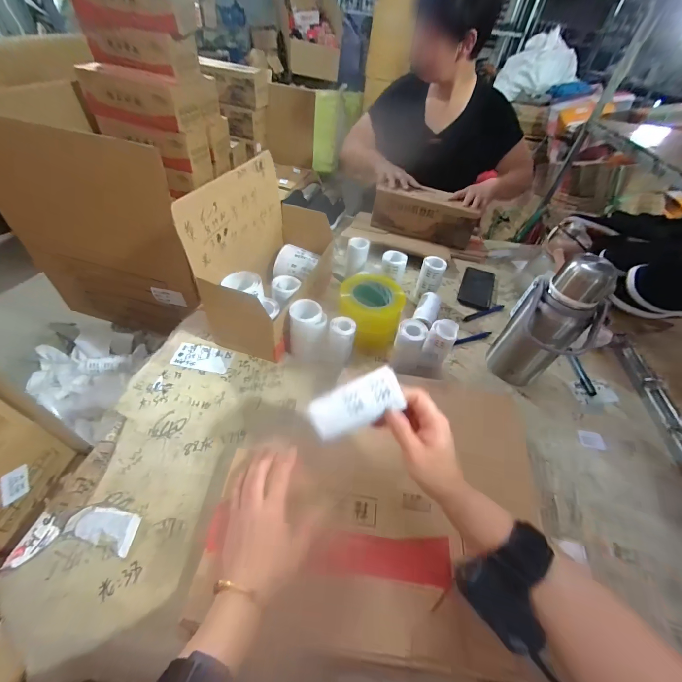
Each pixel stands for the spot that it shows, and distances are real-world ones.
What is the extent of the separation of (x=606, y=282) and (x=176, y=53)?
52.58 inches

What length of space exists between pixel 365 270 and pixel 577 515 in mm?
621

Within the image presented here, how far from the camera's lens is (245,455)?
41.0cm

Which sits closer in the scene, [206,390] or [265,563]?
[265,563]

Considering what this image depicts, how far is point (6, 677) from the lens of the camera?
0.323 m

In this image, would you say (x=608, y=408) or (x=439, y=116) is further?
(x=439, y=116)

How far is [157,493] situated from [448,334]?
490 millimetres

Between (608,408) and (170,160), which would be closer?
(608,408)

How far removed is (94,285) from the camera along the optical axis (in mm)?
901

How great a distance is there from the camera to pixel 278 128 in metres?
1.404

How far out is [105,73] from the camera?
34.31 inches

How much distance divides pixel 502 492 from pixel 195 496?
0.418 m

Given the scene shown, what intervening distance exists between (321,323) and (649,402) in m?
0.675

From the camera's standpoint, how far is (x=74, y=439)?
1.412ft

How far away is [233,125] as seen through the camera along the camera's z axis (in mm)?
1312

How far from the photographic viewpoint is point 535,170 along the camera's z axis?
1717 mm

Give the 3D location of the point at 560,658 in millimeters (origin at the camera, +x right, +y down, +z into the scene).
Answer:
(188, 272, 261)

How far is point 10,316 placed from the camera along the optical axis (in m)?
1.315

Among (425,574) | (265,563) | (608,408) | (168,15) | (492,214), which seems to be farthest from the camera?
(492,214)

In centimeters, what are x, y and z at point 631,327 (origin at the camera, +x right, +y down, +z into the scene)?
(70.8, -3.2, 74.2)

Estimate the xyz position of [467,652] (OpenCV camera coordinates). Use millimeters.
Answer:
(132, 326, 318)

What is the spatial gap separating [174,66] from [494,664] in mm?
1544

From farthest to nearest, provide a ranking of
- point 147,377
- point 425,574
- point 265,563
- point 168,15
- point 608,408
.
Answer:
1. point 168,15
2. point 608,408
3. point 147,377
4. point 425,574
5. point 265,563
